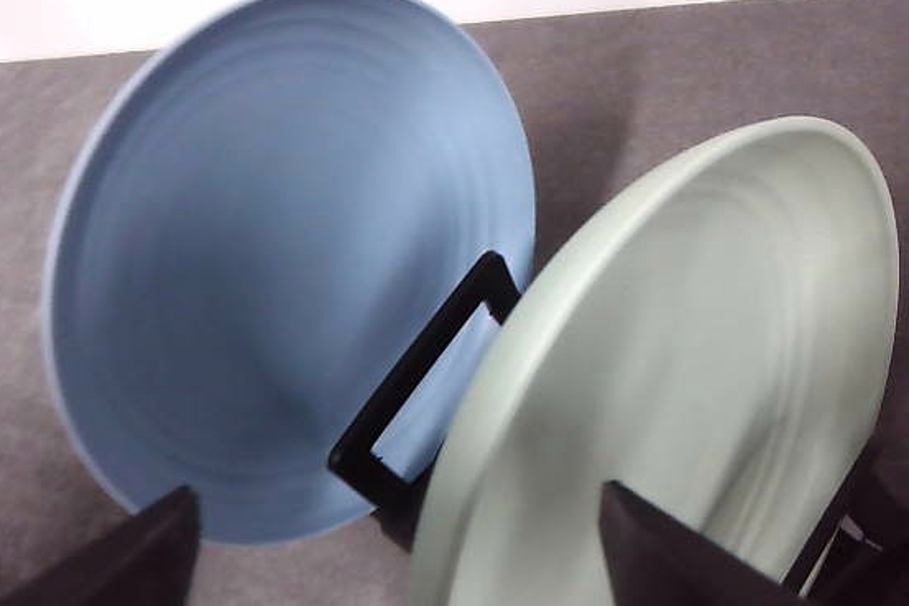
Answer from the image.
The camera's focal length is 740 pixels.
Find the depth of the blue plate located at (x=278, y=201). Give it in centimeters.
26.7
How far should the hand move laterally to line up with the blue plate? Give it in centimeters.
4.3 to the left
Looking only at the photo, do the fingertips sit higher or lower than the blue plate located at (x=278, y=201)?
lower
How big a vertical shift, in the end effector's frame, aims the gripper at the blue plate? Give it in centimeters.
1.9 up
